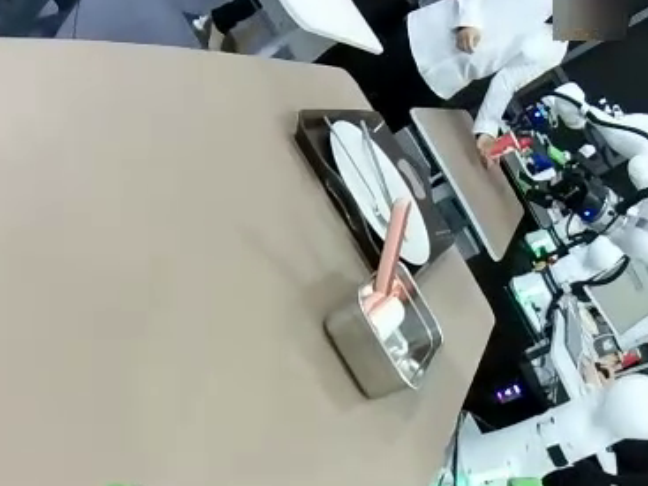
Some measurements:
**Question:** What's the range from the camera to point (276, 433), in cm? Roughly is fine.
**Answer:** about 53 cm

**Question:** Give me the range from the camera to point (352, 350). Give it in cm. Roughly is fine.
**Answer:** about 66 cm

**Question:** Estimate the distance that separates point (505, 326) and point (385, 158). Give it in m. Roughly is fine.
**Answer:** about 1.28 m

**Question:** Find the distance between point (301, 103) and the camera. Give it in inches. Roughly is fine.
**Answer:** about 38 in

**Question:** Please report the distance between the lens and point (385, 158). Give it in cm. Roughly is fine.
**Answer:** about 111 cm

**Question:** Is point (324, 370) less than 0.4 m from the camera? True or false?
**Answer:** false

